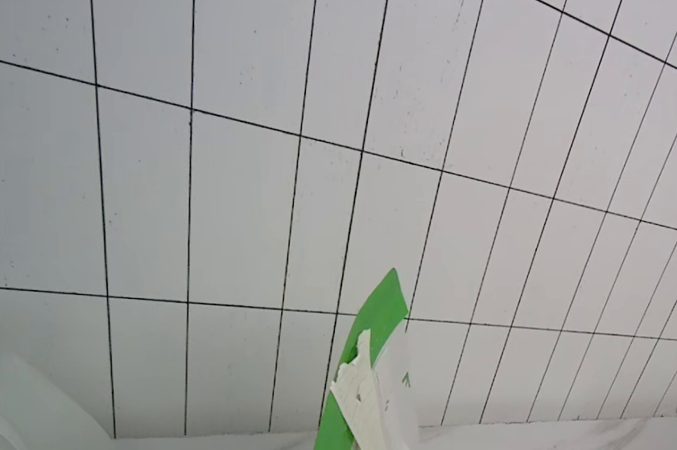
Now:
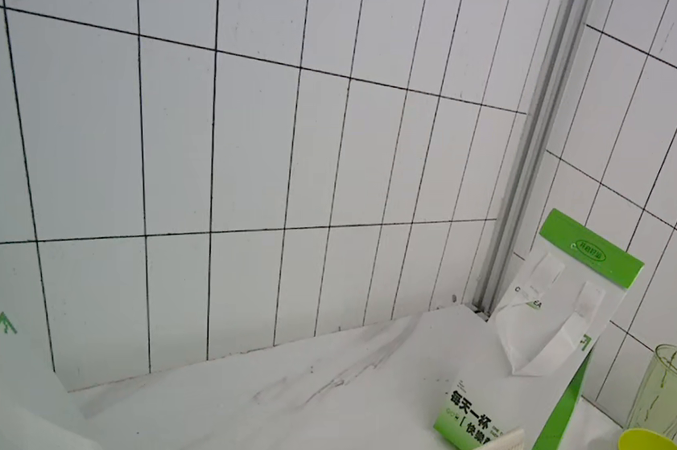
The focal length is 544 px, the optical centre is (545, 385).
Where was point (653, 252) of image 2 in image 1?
out of view
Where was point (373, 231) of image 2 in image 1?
[625, 341]
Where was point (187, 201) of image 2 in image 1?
[502, 302]
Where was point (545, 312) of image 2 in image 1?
out of view
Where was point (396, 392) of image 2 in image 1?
out of view
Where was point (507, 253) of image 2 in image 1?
out of view
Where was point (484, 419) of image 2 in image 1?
out of view
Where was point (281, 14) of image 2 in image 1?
[600, 174]
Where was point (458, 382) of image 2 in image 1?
out of view
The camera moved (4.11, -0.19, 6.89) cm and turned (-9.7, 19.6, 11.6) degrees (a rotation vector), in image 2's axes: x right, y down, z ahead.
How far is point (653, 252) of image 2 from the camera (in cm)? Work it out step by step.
In image 1: out of view, so can't triangulate
Estimated depth ≈ 79.0 cm
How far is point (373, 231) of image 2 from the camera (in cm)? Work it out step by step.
In image 1: (625, 341)
Lens distortion: small, but non-square pixels can throw off triangulation
Estimated depth ≈ 71.4 cm
